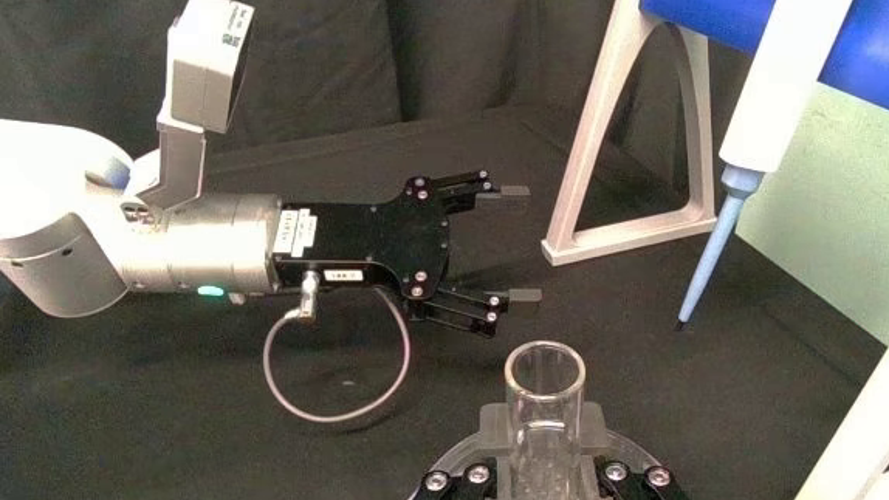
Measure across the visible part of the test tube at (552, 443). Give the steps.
Actual size ≈ 1.6 cm
Edge pixels: (510, 443), (580, 443)
Apparent size = 580 - 510 = 70 px
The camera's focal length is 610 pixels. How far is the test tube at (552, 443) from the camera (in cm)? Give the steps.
Depth = focal length · actual size / apparent size = 610 · 1.6 / 70 = 13.9 cm
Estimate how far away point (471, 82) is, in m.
0.779
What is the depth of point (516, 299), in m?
0.338
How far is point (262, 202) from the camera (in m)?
0.340
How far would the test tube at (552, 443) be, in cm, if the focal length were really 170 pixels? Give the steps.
Depth = focal length · actual size / apparent size = 170 · 1.6 / 70 = 3.9 cm
